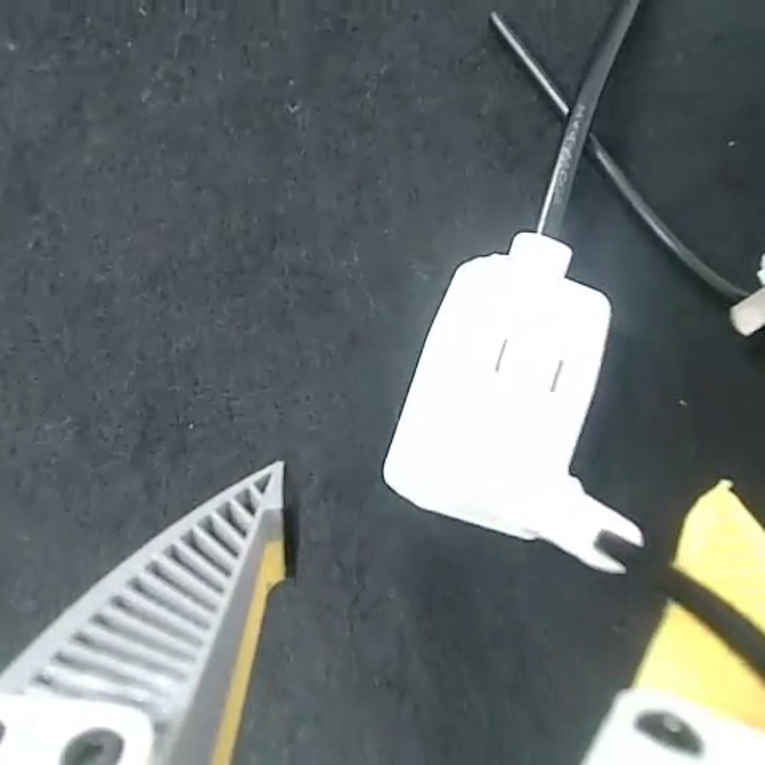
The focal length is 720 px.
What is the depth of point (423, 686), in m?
0.153
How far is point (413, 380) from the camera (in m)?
0.159
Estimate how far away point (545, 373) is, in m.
0.129
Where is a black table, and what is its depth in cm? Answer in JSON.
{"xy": [74, 239], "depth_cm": 17.4}
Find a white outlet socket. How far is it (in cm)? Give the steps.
Position in the image: (506, 392)
Opposite edges: (502, 533), (588, 288)
Apparent size = √((588 - 502)² + (533 - 288)²) = 260 px
Physical size ≈ 4.7 cm
Depth = focal length · physical size / apparent size = 720 · 4.7 / 260 = 13.0 cm
